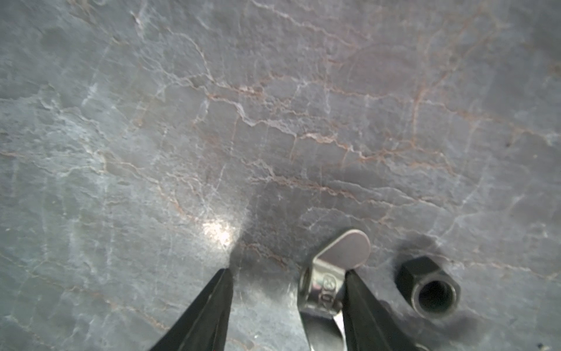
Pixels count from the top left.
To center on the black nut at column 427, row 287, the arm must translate right.
